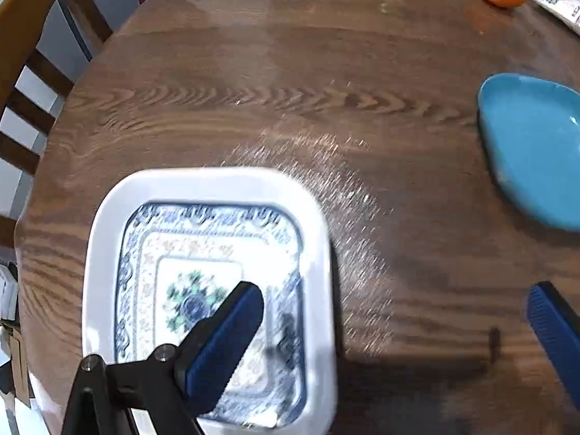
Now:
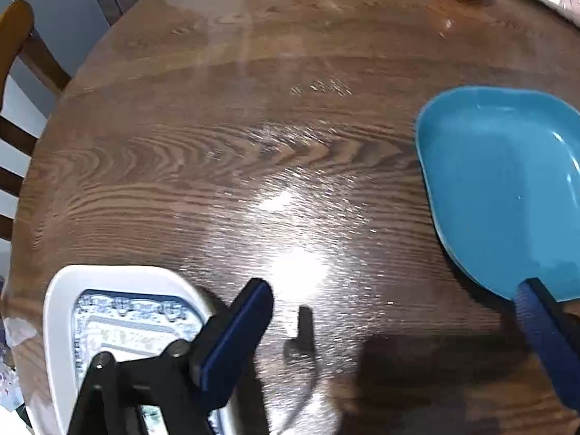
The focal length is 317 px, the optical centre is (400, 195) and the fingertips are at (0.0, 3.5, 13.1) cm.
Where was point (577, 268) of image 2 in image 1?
out of view
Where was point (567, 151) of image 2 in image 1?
out of view
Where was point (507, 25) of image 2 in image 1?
[532, 34]
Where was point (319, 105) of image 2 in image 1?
[377, 70]
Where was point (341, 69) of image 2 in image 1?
[397, 46]
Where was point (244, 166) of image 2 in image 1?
[309, 110]
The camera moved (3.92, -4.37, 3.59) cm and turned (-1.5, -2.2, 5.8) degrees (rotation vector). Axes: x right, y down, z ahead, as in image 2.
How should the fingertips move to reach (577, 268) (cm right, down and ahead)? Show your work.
In image 1: out of view, so can't triangulate
Depth ≈ 15.9 cm
Right of the camera ≈ 10.2 cm
Down from the camera ≈ 4.2 cm
Offset = (right, down, depth) - fingertips = (10.2, 4.2, 15.9) - (0.0, 3.5, 13.1) = (10.2, 0.7, 2.8) cm
Would the fingertips close on that exact spot? no
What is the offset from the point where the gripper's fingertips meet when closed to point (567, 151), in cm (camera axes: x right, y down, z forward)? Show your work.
In image 1: out of view, so can't triangulate
Depth ≈ 19.1 cm
Right of the camera ≈ 11.3 cm
Down from the camera ≈ -2.9 cm
Offset = (right, down, depth) - fingertips = (11.3, -2.9, 19.1) - (0.0, 3.5, 13.1) = (11.3, -6.4, 6.0) cm
Would the fingertips close on that exact spot? no
